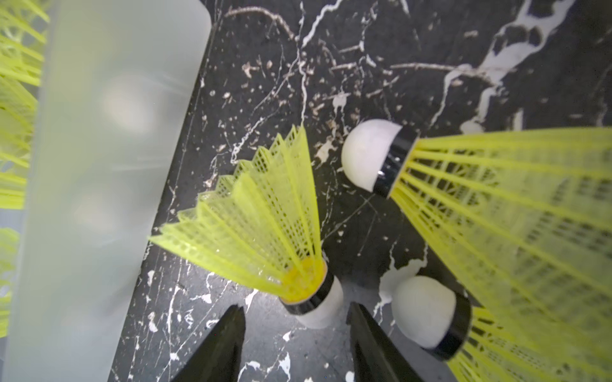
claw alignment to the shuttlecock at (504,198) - right: 5.4 cm, up: 6.2 cm
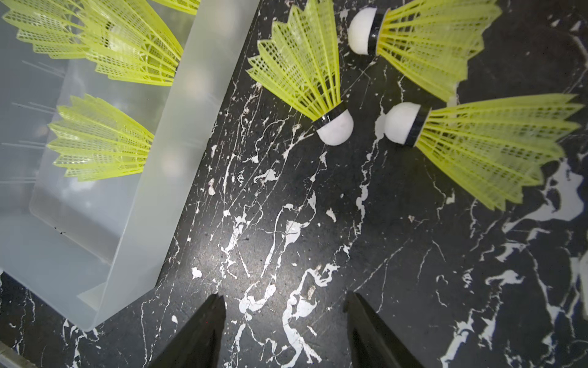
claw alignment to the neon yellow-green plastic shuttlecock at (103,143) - left: 13.3 cm, up: 4.7 cm
